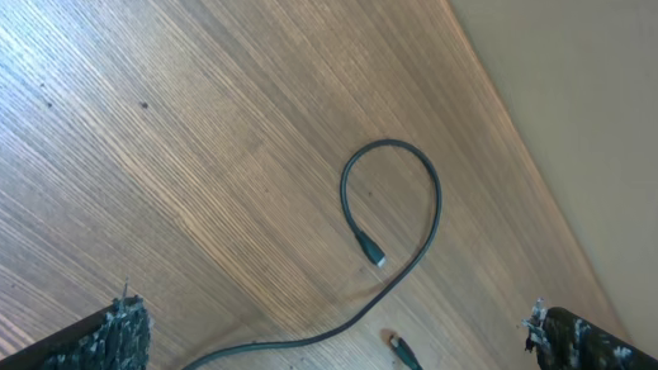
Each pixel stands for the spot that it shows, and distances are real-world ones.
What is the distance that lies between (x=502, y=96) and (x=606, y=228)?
0.243 metres

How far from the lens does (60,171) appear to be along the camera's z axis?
1.002ft

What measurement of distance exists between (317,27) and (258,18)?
0.059 m

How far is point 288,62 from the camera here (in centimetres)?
38.5

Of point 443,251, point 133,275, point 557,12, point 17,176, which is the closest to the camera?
point 17,176

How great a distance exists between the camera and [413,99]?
455 mm

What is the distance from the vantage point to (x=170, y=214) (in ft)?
1.120

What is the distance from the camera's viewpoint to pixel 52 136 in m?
0.303

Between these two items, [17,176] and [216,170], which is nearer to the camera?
[17,176]

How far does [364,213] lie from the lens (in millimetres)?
428

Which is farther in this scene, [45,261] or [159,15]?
[159,15]

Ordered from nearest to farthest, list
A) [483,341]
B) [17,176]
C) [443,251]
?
[17,176], [443,251], [483,341]

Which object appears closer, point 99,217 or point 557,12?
point 99,217

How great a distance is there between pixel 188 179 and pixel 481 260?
0.365 m

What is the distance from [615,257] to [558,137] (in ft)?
0.746

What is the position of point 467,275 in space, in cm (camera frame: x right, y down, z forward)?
(17.1, 11.2, 50.2)

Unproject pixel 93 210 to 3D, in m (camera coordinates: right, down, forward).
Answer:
(-0.177, 0.019, 0.316)

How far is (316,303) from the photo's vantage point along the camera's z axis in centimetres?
40.6

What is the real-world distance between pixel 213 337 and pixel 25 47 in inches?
10.34

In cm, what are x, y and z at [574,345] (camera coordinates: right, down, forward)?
(4.9, 3.2, 8.0)

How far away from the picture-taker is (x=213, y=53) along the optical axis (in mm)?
353

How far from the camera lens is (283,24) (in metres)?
0.381

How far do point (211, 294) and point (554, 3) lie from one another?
0.427m
